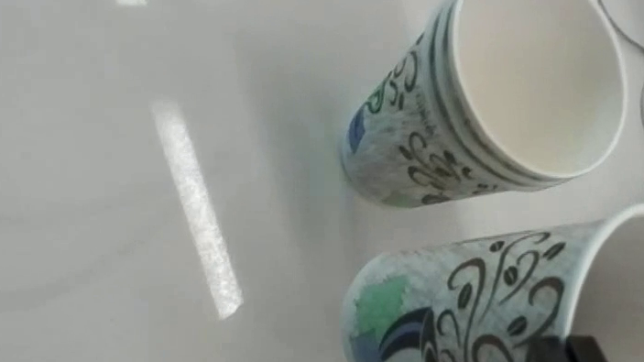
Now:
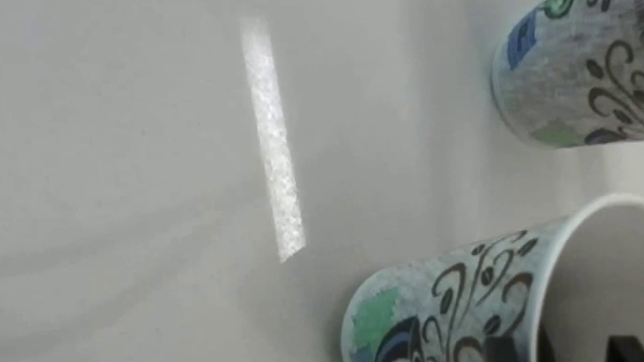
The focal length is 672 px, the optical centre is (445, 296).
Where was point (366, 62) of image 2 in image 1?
[229, 166]
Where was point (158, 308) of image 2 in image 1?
out of view
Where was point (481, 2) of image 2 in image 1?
[325, 99]
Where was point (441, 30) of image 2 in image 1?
[292, 128]
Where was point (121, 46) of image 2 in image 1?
[11, 190]
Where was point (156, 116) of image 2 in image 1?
[49, 242]
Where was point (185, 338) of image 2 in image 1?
out of view
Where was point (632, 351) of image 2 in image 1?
on the gripper
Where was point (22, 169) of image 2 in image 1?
out of view
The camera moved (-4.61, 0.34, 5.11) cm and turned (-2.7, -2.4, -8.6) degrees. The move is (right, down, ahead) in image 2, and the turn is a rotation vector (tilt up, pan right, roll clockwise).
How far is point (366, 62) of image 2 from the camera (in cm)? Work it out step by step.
Match in image 1: (229, 166)
Lens distortion: small
With the camera's turn undone = (229, 166) rotated by (2.7, 2.4, 8.6) degrees = (281, 106)
Shift in x = 281 - 366 = -85 px
Pixels from centre = 281 - 445 = -164 px
Depth = (focal length · move right - pixels from centre · move ahead) / shift = (672 · (-4.61) - (-164) · 5.11) / (-85) = (-3097.92 - (-838.04)) / (-85) = -2259.88 / (-85) = 26.6 cm
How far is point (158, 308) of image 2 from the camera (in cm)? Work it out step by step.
Match in image 1: out of view, so can't triangulate
Depth by eye ≈ 23.4 cm
